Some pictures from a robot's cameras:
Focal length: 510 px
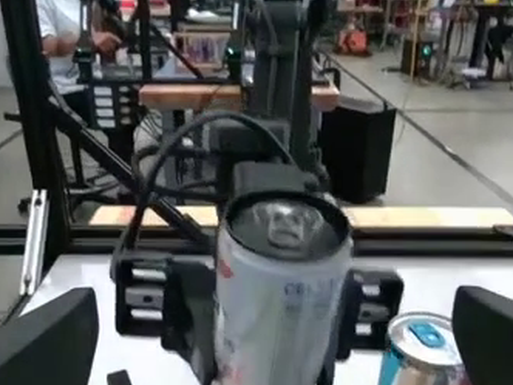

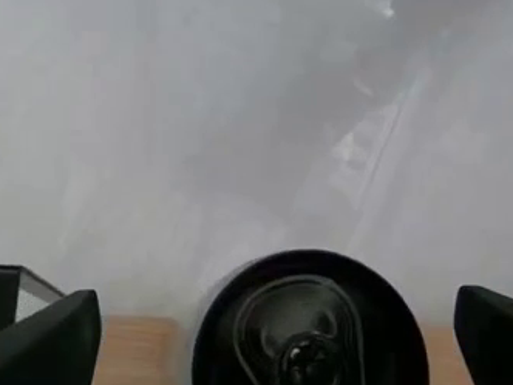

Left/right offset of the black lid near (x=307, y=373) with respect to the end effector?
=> 0.8 centimeters right.
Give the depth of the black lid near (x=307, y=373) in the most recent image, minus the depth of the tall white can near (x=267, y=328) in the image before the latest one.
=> -9.6 centimeters.
